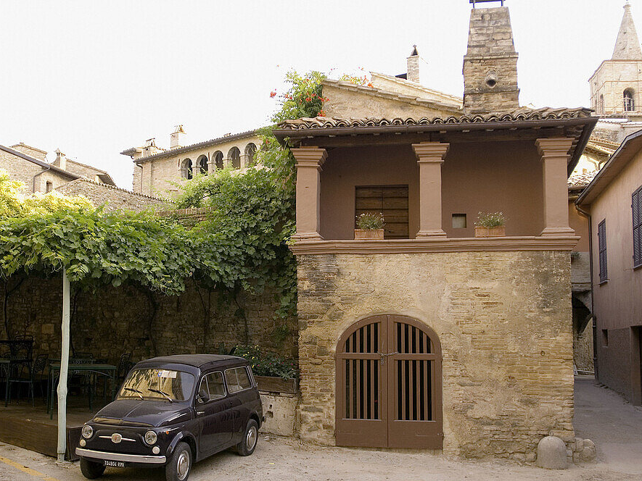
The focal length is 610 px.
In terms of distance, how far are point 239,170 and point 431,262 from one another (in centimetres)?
2143

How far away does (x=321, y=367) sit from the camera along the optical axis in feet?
35.4

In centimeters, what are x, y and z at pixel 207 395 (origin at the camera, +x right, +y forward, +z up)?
(-166, 890, -228)

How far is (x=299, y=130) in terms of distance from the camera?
10.9 meters

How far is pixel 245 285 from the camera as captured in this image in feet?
42.2

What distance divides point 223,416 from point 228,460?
857mm

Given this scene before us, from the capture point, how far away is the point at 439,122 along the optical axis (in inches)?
425

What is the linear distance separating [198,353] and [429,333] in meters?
5.63

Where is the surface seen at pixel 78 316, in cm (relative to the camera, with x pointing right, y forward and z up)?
(-586, 1459, -185)

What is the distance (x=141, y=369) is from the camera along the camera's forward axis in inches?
363

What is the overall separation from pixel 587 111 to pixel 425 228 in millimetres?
3360

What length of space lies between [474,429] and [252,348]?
4.84m

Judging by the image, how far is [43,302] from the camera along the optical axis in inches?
608

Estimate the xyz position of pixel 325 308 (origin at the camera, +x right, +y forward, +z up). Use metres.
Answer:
(0.08, 10.90, -1.21)

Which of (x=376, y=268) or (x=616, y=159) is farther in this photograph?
(x=616, y=159)

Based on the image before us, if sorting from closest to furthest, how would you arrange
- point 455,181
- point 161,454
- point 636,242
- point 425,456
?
1. point 161,454
2. point 425,456
3. point 455,181
4. point 636,242

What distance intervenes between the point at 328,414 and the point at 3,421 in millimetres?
5530

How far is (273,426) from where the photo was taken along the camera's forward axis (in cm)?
1135

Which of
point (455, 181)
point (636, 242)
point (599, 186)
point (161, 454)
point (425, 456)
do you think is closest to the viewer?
point (161, 454)

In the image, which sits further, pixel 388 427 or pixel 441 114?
pixel 441 114

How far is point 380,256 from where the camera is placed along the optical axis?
10.8 metres

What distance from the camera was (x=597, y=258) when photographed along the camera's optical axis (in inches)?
806

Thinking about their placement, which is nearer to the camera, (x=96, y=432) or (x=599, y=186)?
(x=96, y=432)
